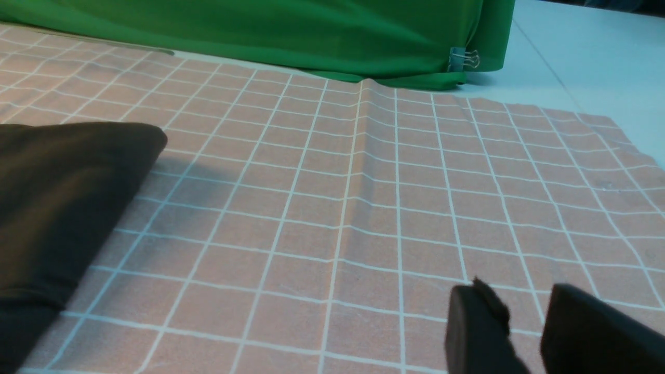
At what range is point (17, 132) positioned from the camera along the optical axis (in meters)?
0.385

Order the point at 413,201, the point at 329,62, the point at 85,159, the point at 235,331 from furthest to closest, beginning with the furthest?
the point at 329,62 > the point at 413,201 > the point at 85,159 > the point at 235,331

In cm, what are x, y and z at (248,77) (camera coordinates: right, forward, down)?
(-12.4, 62.4, -15.6)

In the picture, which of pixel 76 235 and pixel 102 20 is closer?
pixel 76 235

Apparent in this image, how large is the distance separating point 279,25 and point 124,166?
1.171 feet

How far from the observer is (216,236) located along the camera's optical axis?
36.8cm

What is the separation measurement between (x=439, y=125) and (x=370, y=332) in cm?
32.6

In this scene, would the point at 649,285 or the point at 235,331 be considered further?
the point at 649,285

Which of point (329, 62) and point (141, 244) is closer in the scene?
point (141, 244)

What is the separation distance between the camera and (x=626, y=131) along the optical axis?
60.5cm

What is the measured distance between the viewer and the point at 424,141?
53.1 centimetres

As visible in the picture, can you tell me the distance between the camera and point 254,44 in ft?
2.176

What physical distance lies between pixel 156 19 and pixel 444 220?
1.645ft

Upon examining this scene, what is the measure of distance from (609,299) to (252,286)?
0.265m

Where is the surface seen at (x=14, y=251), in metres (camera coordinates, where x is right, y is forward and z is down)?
(-0.203, 0.293, 0.035)

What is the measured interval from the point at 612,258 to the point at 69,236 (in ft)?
1.360

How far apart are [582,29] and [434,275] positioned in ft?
2.902

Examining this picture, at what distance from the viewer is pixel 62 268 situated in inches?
11.85

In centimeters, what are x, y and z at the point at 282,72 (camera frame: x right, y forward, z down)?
(-8.2, 65.0, -16.9)

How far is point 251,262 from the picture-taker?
35.0cm

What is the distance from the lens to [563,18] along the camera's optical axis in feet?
3.516

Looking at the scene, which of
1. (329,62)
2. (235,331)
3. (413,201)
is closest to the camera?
(235,331)

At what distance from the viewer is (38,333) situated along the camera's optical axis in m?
0.277
